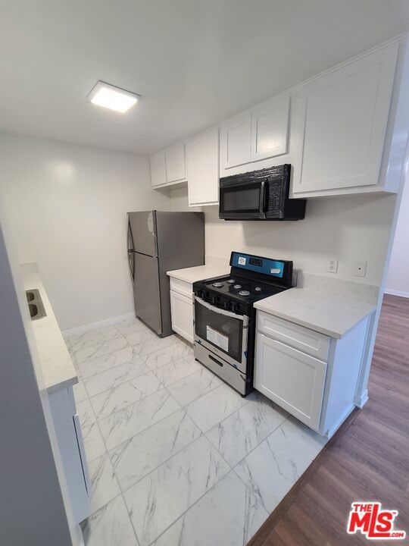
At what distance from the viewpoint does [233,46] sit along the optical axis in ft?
4.09

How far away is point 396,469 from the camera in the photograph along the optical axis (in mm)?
1434

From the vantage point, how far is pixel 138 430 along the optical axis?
1697mm

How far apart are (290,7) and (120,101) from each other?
4.19ft

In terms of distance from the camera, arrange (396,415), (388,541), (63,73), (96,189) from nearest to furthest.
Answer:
1. (388,541)
2. (63,73)
3. (396,415)
4. (96,189)

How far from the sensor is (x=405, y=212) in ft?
13.2

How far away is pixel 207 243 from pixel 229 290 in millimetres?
1157

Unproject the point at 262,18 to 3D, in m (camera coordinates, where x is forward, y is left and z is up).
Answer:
(1.08, -0.27, 1.19)

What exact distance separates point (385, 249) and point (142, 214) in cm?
237

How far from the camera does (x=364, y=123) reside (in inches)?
51.8

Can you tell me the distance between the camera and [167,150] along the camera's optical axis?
9.52 feet

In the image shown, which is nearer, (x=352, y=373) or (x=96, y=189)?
(x=352, y=373)

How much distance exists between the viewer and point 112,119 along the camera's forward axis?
2.10 meters

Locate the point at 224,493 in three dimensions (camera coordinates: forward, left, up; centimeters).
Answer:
(131, -11, -125)

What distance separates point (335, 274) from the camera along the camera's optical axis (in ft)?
6.01

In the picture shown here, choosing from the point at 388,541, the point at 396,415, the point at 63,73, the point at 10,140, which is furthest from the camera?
the point at 10,140

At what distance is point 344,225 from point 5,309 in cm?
198

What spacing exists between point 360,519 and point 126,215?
3490mm

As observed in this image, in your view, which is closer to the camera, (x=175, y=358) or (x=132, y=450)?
(x=132, y=450)

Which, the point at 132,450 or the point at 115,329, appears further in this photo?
the point at 115,329

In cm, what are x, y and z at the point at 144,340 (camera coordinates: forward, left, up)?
(290, 76, -85)

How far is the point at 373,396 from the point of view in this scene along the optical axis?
1.98 meters

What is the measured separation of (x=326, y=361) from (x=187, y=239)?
1994 mm
